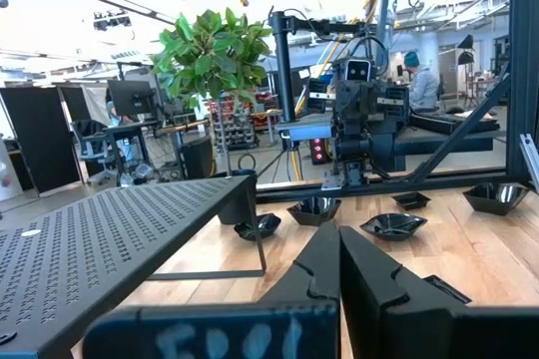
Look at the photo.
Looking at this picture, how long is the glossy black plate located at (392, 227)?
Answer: My estimate is 112 mm.
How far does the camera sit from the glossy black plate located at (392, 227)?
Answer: Around 639 mm.
